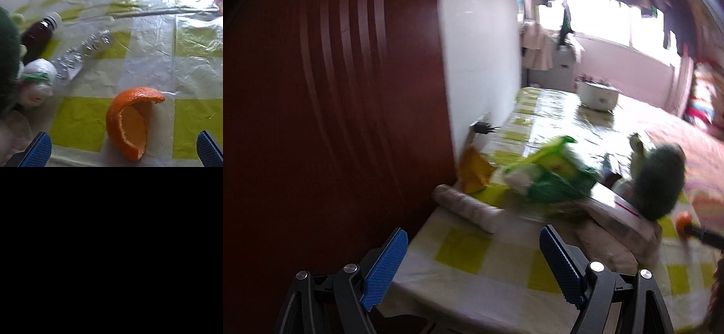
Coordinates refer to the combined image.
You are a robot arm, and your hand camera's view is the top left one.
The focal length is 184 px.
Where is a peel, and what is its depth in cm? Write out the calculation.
Position in the image: (131, 121)
Opposite edges: (118, 151), (142, 86)
Apparent size = √((142 - 118)² + (151 - 86)²) = 69 px
True size ≈ 4.9 cm
Distance from the camera = focal length · true size / apparent size = 184 · 4.9 / 69 = 13.1 cm
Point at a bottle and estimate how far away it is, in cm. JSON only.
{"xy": [40, 35], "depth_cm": 24.3}
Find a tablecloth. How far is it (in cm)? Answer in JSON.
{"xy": [199, 115], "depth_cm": 13.9}
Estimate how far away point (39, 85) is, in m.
0.15
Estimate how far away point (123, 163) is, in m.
0.13
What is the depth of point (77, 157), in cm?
13.7
